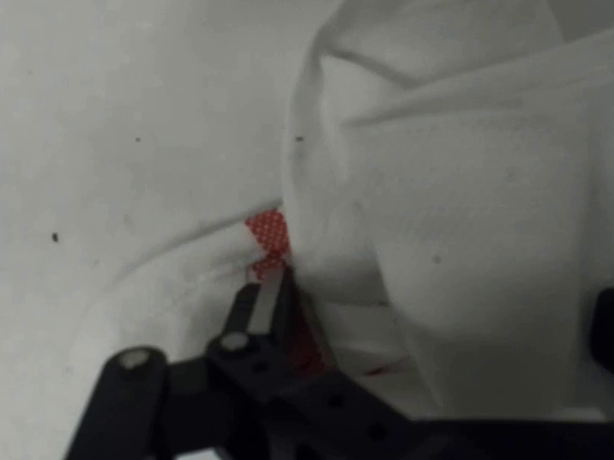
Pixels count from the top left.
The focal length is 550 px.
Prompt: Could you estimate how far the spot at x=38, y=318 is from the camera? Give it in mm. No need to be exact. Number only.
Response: 170

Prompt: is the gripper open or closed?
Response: I can't tell for sure, since the cloth and the frame edge hide part of it.

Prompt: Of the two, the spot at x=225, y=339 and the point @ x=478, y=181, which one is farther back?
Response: point @ x=478, y=181

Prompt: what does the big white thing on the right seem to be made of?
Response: It looks like soft woven fabric.

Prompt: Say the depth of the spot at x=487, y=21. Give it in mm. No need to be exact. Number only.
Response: 147

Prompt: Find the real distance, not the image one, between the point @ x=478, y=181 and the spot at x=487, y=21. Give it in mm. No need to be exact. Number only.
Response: 46

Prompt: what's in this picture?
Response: A black gripper is at the bottom of the frame by a rumpled piece of white cloth with some red patterned material, on a pale surface with a few dark specks.

